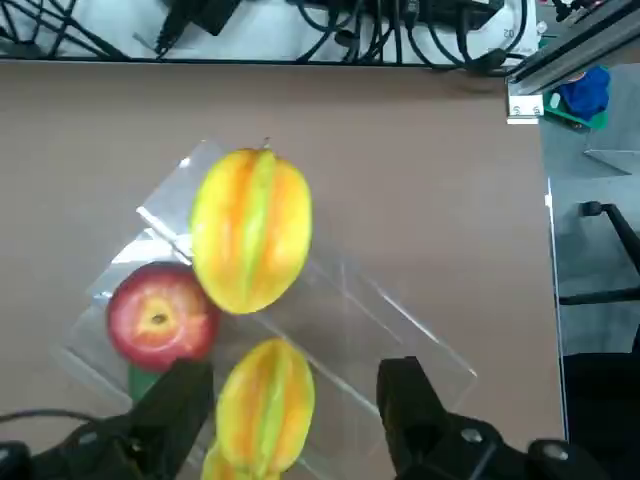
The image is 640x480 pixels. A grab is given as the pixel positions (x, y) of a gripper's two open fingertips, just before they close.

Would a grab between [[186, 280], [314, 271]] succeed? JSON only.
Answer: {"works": true}

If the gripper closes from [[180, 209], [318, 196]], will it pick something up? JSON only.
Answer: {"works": true}

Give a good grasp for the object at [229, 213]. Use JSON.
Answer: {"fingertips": [[179, 229], [321, 231]]}

